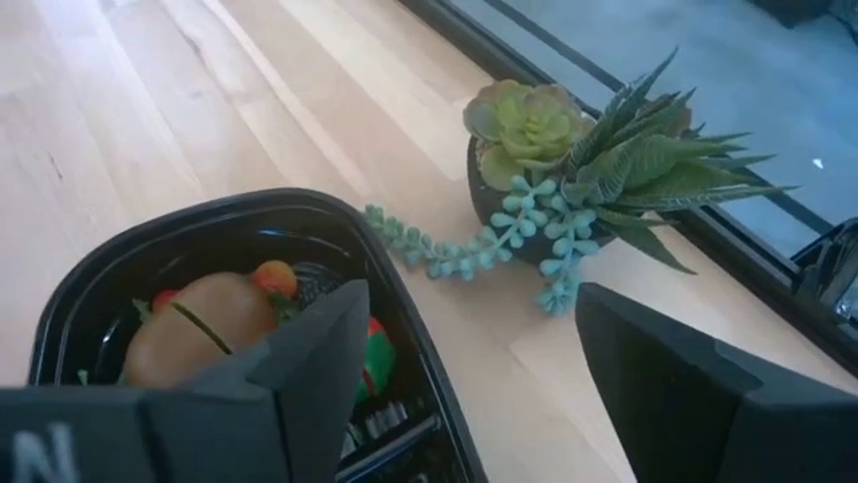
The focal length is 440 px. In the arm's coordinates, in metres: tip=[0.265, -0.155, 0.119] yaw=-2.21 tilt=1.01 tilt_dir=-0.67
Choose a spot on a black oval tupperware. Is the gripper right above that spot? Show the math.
Black oval tupperware: at (292, 226)
Going straight down, the gripper lands at: (444, 410)
Error right in the picture ~ -0.080 m
Error up in the picture ~ 0.098 m
Picture right, in the arm's axes = (cos(yaw), sin(yaw)) = (cos(-2.21), sin(-2.21)) = (-0.597, -0.803)
Picture up, in the arm's axes = (-sin(yaw), cos(yaw)) = (0.803, -0.597)
Move = error right * picture right + error up * picture up = -0.080 * (-0.597, -0.803) + 0.098 * (0.803, -0.597) = (0.126, 0.006) m
Goal = tip + move = (0.265, -0.155) + (0.126, 0.006) = (0.391, -0.149) m
Distance to move = sqrt(0.126**2 + 0.006**2) = 0.126 m
Lined up (within 0.02 m)? 0.126 >= 0.02, so no
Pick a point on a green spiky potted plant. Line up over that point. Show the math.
Green spiky potted plant: at (570, 173)
Going straight down, the gripper lands at: (444, 410)
Error right in the picture ~ 0.060 m
Error up in the picture ~ 0.101 m
Picture right, in the arm's axes = (cos(yaw), sin(yaw)) = (cos(-2.21), sin(-2.21)) = (-0.597, -0.803)
Picture up, in the arm's axes = (-sin(yaw), cos(yaw)) = (0.803, -0.597)
Move = error right * picture right + error up * picture up = 0.060 * (-0.597, -0.803) + 0.101 * (0.803, -0.597) = (0.045, -0.108) m
Goal = tip + move = (0.265, -0.155) + (0.045, -0.108) = (0.310, -0.263) m
Distance to move = sqrt(0.045**2 + (-0.108)**2) = 0.117 m
Lined up to begin with (within 0.02 m)? 0.117 >= 0.02, so no
